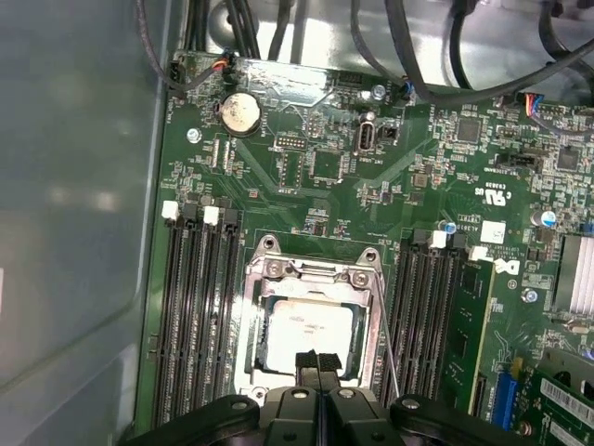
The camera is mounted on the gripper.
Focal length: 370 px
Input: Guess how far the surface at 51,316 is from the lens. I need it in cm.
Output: 12.2
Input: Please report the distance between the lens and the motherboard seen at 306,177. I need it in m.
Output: 0.201
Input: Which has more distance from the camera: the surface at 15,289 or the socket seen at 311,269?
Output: socket seen at 311,269
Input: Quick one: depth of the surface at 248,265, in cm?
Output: 20.1
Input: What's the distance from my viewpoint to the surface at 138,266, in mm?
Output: 193
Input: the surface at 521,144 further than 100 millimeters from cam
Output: yep
